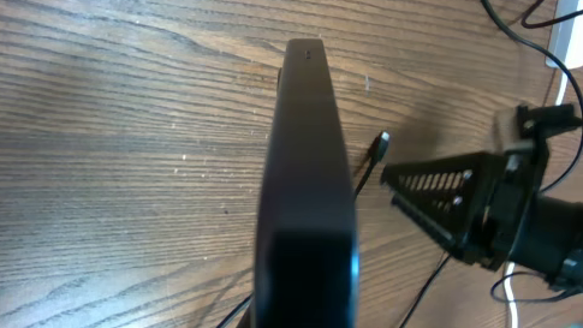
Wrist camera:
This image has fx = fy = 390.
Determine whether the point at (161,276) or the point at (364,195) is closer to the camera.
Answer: The point at (161,276).
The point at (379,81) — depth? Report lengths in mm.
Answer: Around 350 mm.
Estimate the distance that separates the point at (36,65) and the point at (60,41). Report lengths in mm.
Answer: Around 18 mm.
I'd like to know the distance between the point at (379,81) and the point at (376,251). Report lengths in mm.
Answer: Around 172 mm.
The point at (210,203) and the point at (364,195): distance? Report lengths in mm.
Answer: Around 156 mm.
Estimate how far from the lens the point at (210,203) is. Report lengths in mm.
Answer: Around 284 mm.
